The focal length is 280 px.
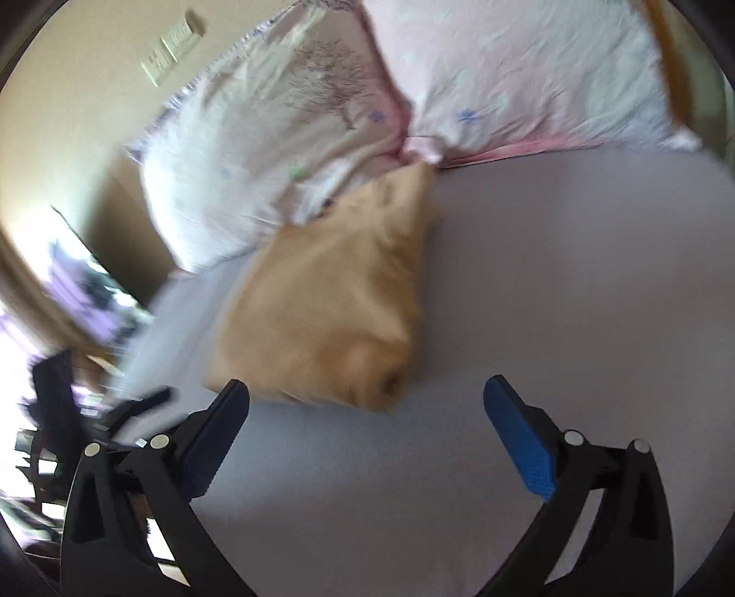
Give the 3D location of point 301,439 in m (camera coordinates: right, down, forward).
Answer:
(-0.046, 0.097, 0.173)

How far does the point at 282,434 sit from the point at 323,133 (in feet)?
1.117

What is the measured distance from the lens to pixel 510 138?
277mm

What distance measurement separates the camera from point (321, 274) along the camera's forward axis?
0.679 feet

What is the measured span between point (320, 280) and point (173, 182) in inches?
15.30

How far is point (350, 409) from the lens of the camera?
175 millimetres

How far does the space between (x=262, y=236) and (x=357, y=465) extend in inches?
14.71

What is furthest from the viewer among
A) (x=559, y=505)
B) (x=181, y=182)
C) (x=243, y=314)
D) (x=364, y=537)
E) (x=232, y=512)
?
(x=181, y=182)

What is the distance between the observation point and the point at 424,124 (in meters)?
0.295

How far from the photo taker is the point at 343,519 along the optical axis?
0.124m

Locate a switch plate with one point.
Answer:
[172, 53]

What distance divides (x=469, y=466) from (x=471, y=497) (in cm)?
1.7

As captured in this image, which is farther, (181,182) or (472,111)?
(181,182)

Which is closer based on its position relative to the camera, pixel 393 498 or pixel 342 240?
pixel 393 498

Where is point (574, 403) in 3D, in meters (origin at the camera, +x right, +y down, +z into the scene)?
(0.110, 0.056, 0.114)

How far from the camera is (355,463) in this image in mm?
147

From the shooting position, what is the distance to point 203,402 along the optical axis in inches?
9.53

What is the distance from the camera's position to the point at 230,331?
225 mm
